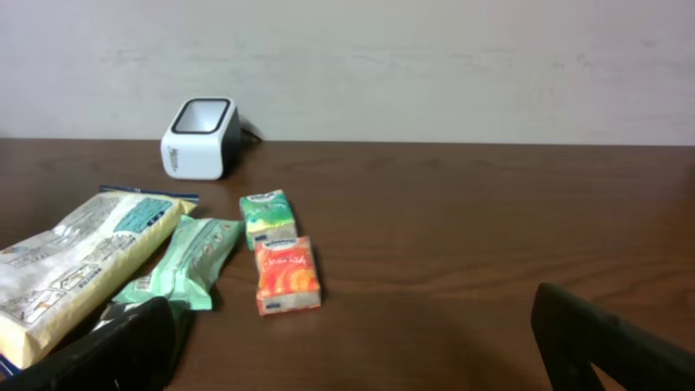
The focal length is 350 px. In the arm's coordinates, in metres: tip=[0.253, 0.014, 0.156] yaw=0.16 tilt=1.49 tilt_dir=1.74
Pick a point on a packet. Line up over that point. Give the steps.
Packet: pixel (266, 211)
Going straight down, the gripper lands: below the image
Offset right in the image ≈ -0.089 m
Offset up in the image ≈ 0.257 m
Image right, in the arm's axes = (cos(yaw), sin(yaw)) = (cos(0.16), sin(0.16)) = (0.987, 0.159)
Image up, in the arm's axes = (-sin(yaw), cos(yaw)) = (-0.159, 0.987)
Move = offset right · image right + offset up · image up = -0.089 · (0.987, 0.159) + 0.257 · (-0.159, 0.987) = (-0.129, 0.240) m
Target = tip + move = (0.253, 0.014) + (-0.129, 0.240) = (0.124, 0.254) m
Length of the move = √((-0.129)² + 0.240²) = 0.272 m
Lined up before the move (within 0.02 m)? 0.272 ≥ 0.02, so no
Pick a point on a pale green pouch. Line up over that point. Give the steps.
Pale green pouch: pixel (181, 277)
Going straight down, the gripper lands: below the image
Offset right in the image ≈ -0.139 m
Offset up in the image ≈ 0.154 m
Image right, in the arm's axes = (cos(yaw), sin(yaw)) = (cos(0.16), sin(0.16)) = (0.987, 0.159)
Image up, in the arm's axes = (-sin(yaw), cos(yaw)) = (-0.159, 0.987)
Move = offset right · image right + offset up · image up = -0.139 · (0.987, 0.159) + 0.154 · (-0.159, 0.987) = (-0.162, 0.130) m
Target = tip + move = (0.253, 0.014) + (-0.162, 0.130) = (0.091, 0.144) m
Length of the move = √((-0.162)² + 0.130²) = 0.208 m
Lined up before the move (within 0.02 m)? 0.208 ≥ 0.02, so no
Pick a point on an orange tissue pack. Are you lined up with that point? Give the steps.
Orange tissue pack: pixel (288, 292)
Going straight down, the gripper lands: below the image
Offset right in the image ≈ -0.049 m
Offset up in the image ≈ 0.146 m
Image right, in the arm's axes = (cos(yaw), sin(yaw)) = (cos(0.16), sin(0.16)) = (0.987, 0.159)
Image up, in the arm's axes = (-sin(yaw), cos(yaw)) = (-0.159, 0.987)
Move = offset right · image right + offset up · image up = -0.049 · (0.987, 0.159) + 0.146 · (-0.159, 0.987) = (-0.072, 0.136) m
Target = tip + move = (0.253, 0.014) + (-0.072, 0.136) = (0.181, 0.150) m
Length of the move = √((-0.072)² + 0.136²) = 0.154 m
Lined up (within 0.02 m)? 0.154 ≥ 0.02, so no
